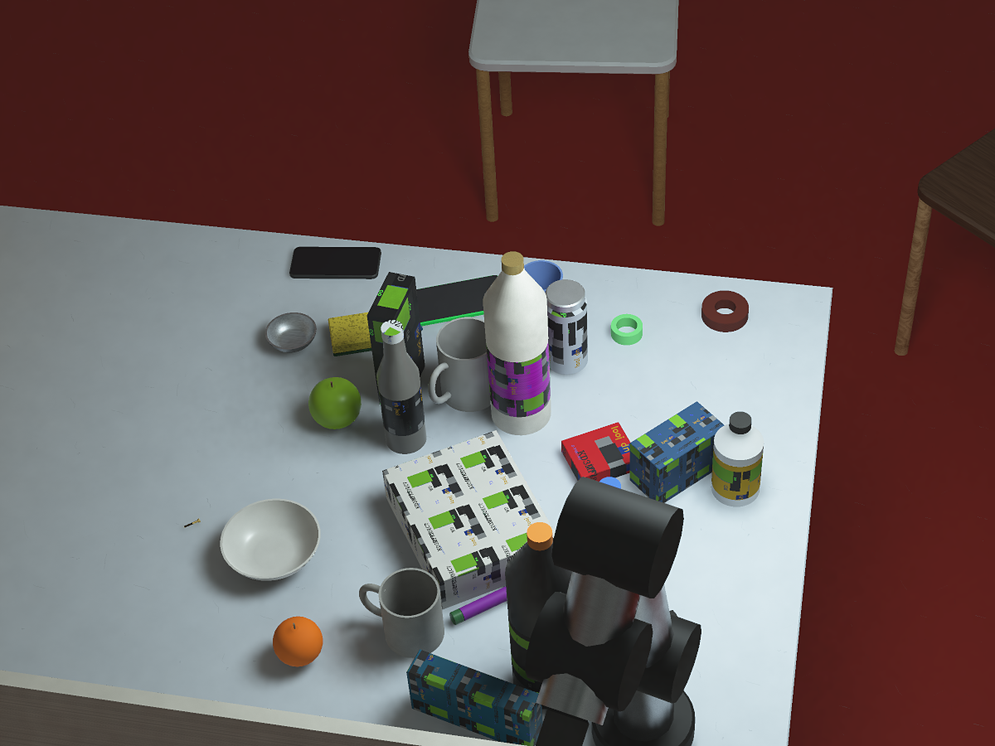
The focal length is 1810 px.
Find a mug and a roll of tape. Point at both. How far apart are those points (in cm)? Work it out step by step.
Mug: pixel (462, 365), depth ≈ 259.5 cm
Roll of tape: pixel (725, 320), depth ≈ 274.3 cm
Difference in the image plane ≈ 40.1 cm
Depth difference = 274.3 - 259.5 = 14.8 cm
Total distance = √(difference in the image plane² + depth difference²) = √(40.1² + 14.8²) = 42.7 cm
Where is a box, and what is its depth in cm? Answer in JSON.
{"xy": [473, 699], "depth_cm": 223.7}
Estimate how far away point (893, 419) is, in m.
3.69
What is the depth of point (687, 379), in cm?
269.0
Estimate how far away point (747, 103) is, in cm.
440.0
